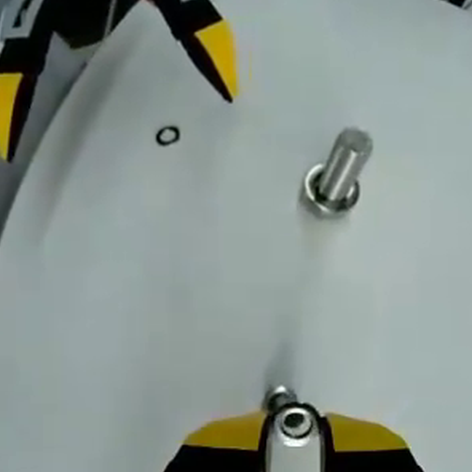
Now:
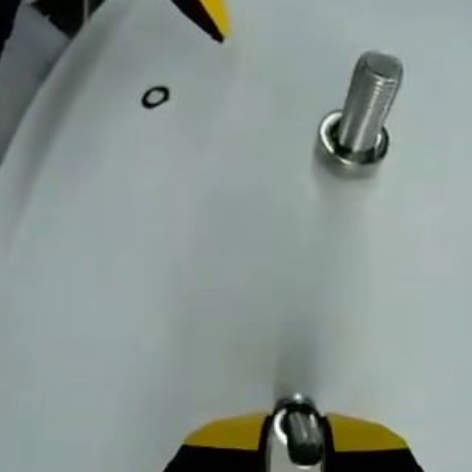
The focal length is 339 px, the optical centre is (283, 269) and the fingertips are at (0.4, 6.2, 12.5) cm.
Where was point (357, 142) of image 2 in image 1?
[334, 193]
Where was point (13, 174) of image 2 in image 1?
[35, 192]
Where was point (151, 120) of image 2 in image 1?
[162, 157]
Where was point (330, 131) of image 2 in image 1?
[313, 181]
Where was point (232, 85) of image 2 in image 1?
[235, 132]
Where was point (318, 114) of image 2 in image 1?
[304, 164]
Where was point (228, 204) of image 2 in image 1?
[229, 237]
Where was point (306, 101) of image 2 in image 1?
[296, 146]
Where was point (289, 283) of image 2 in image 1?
[277, 303]
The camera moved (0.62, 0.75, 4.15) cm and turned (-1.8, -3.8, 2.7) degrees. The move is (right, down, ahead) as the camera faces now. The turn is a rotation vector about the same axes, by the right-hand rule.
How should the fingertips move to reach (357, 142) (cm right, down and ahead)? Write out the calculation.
Match in image 1: (334, 193)
Lens distortion: too large to triangulate
Estimated depth: about 14.4 cm
Right of the camera: about 3.4 cm
Down from the camera: about -5.8 cm
From the fingertips = (right, down, depth) - fingertips = (3.4, -5.8, 14.4) - (0.4, 6.2, 12.5) = (3.0, -12.0, 1.9) cm
Between the fingers? no
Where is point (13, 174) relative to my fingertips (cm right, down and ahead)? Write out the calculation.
Match in image 1: (35, 192)
Lens distortion: too large to triangulate
Estimated depth: about 16.3 cm
Right of the camera: about -17.7 cm
Down from the camera: about -6.2 cm
From the fingertips = (right, down, depth) - fingertips = (-17.7, -6.2, 16.3) - (0.4, 6.2, 12.5) = (-18.1, -12.4, 3.8) cm
Between the fingers? no
